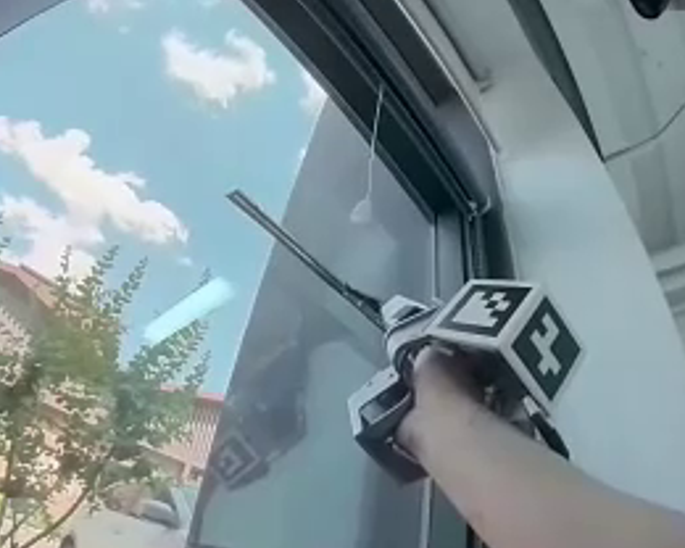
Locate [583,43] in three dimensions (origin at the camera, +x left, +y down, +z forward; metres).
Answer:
(-0.813, -0.830, 1.220)

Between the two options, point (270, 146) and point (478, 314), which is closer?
point (478, 314)

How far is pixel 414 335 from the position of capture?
28.7 cm

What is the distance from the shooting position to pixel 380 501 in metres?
0.506

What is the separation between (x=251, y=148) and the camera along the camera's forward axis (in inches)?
20.50

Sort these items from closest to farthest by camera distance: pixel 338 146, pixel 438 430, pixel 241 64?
pixel 438 430, pixel 241 64, pixel 338 146

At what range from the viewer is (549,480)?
0.644 ft

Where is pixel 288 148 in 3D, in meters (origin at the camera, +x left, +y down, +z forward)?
(0.076, -0.182, 0.577)

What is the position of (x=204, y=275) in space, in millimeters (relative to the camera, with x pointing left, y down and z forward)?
(147, -2, 415)

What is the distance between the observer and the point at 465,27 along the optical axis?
1.175m

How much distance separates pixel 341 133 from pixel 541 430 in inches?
23.48

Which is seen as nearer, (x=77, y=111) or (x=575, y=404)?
(x=77, y=111)

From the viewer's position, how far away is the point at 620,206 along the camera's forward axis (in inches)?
25.73

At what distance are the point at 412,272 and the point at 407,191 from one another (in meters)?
0.175

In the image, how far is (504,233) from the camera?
77.3 cm

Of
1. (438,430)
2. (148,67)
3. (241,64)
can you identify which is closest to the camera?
(438,430)

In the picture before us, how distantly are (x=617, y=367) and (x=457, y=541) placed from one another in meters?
0.332

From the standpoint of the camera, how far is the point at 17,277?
0.889ft

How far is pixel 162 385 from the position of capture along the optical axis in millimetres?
342

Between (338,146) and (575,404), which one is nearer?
(575,404)

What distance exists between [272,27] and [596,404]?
735 mm

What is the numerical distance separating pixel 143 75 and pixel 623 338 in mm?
706

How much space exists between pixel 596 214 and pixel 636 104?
129.5cm
